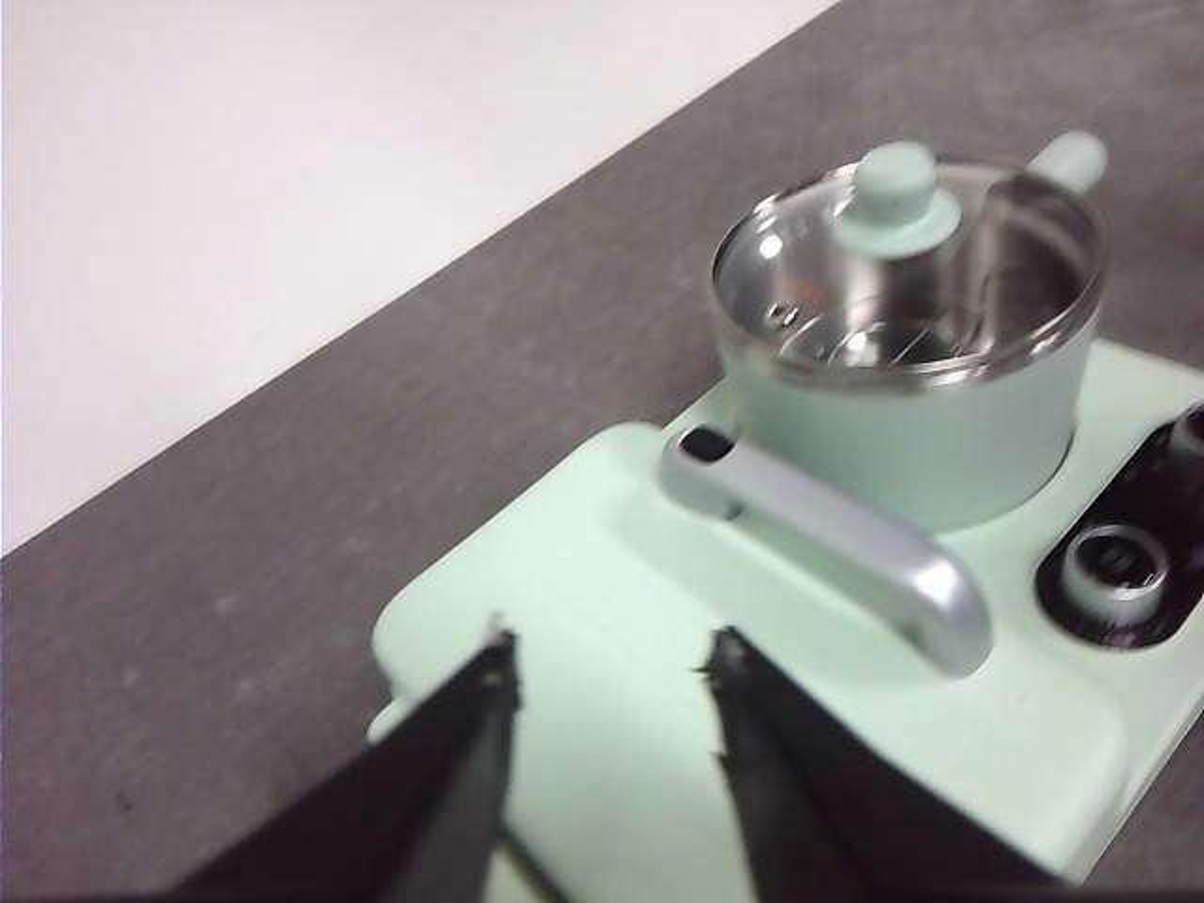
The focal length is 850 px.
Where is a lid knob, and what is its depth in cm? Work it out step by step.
Location: (896, 215)
Endpoints: (835, 232), (936, 182)
Size in pixels = sqrt((936 - 835)**2 + (232 - 182)**2) = 113 px
Real size ~ 4.3 cm
Depth = focal length * real size / size in pixels = 850 * 4.3 / 113 = 32.3 cm
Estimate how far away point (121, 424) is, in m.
0.625
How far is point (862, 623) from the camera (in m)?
0.306
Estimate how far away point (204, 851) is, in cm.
40.3
